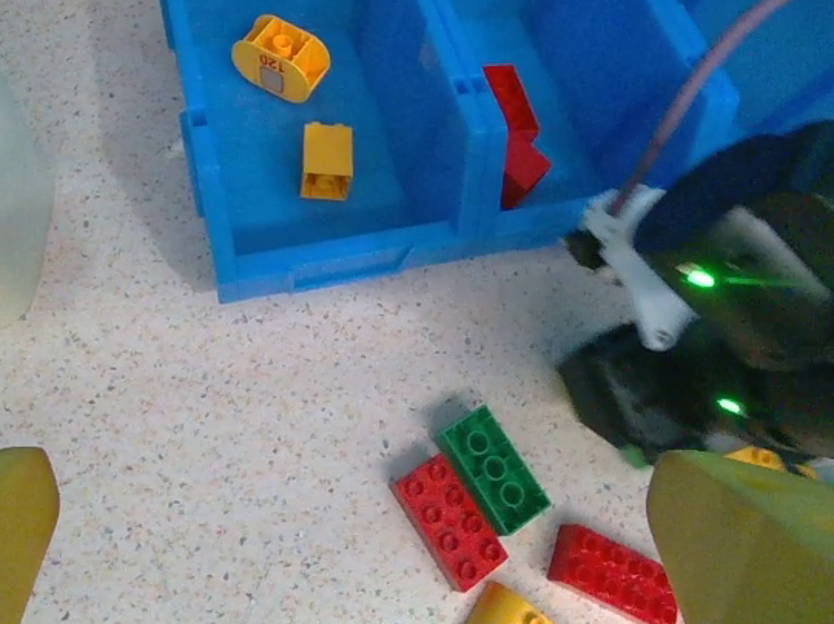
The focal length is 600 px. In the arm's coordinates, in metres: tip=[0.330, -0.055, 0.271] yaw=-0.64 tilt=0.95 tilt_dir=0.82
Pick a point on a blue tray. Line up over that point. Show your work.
Blue tray: pixel (310, 264)
Going straight down, the gripper lands at: (275, 541)
Error right in the picture ~ 0.008 m
Error up in the picture ~ 0.138 m
Picture right, in the arm's axes = (cos(yaw), sin(yaw)) = (cos(-0.64), sin(-0.64)) = (0.802, -0.597)
Picture up, in the arm's axes = (-sin(yaw), cos(yaw)) = (0.597, 0.802)
Move = error right * picture right + error up * picture up = 0.008 * (0.802, -0.597) + 0.138 * (0.597, 0.802) = (0.089, 0.106) m
Goal = tip + move = (0.330, -0.055) + (0.089, 0.106) = (0.419, 0.051) m
Length of the move = sqrt(0.089**2 + 0.106**2) = 0.138 m
Lined up before the move (within 0.02 m)? 0.138 >= 0.02, so no
